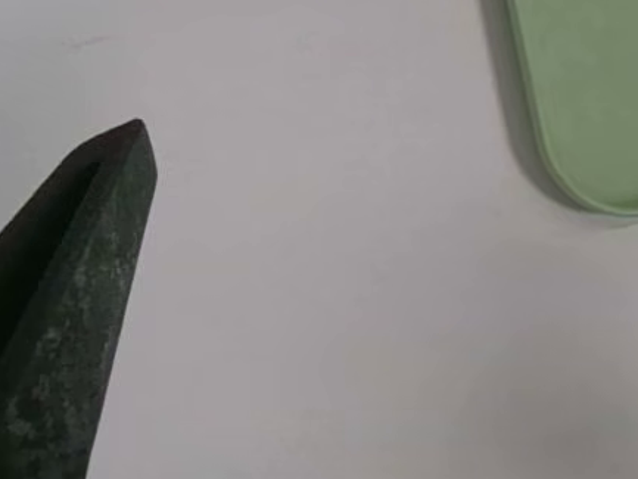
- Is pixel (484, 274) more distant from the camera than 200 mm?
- Yes.
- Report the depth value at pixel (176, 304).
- Maybe 323 mm.
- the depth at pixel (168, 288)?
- It's roughly 323 mm from the lens.
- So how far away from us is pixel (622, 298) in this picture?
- Estimated at 344 mm.
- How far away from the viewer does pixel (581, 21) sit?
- About 350 mm.
